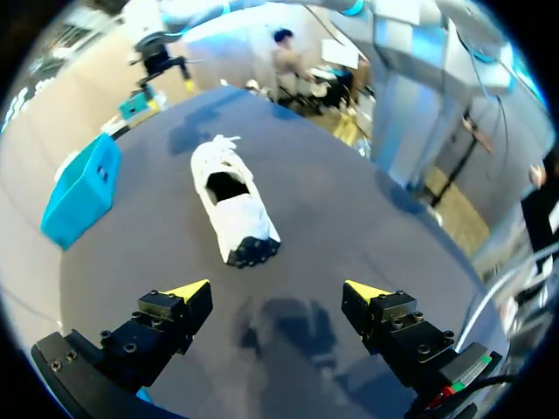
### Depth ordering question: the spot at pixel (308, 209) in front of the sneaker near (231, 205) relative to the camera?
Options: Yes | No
No

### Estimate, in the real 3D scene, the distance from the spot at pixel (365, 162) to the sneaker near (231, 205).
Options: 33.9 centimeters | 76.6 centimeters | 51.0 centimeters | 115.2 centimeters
33.9 centimeters

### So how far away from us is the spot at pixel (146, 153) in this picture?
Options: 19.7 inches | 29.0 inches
19.7 inches

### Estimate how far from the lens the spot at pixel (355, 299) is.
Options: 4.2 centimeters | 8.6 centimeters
8.6 centimeters

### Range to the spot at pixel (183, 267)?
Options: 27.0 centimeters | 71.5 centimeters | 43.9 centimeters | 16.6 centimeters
27.0 centimeters

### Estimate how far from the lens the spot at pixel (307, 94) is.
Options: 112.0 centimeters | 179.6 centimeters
179.6 centimeters

